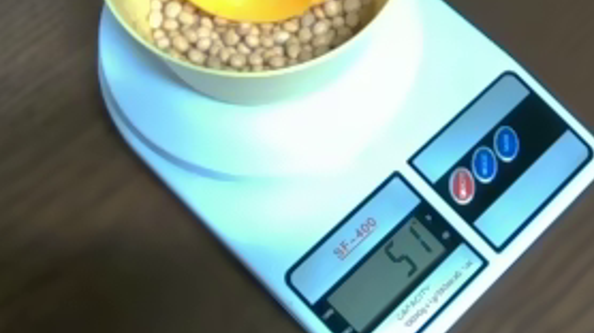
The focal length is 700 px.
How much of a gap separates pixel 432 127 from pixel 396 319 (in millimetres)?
86

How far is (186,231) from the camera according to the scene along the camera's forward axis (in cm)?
31.0

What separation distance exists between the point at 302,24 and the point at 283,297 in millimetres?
111

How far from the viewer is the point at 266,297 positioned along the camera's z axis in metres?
0.30

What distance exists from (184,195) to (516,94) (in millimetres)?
152

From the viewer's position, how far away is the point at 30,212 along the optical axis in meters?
0.32

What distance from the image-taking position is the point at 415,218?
0.946ft

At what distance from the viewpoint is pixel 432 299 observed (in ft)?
0.91

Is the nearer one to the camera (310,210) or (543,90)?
(310,210)

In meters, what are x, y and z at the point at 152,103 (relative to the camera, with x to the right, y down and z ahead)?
(-0.058, -0.025, 0.292)

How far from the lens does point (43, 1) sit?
36.6cm

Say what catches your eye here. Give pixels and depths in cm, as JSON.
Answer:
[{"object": "white scale", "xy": [360, 173], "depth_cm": 29.4}]

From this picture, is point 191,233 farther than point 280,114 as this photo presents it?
Yes

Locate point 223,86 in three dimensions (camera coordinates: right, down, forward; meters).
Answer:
(-0.027, -0.029, 0.265)

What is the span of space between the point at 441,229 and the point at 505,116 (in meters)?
0.06

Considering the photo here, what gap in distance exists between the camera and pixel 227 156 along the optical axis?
285mm

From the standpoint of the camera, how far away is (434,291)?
27.7cm
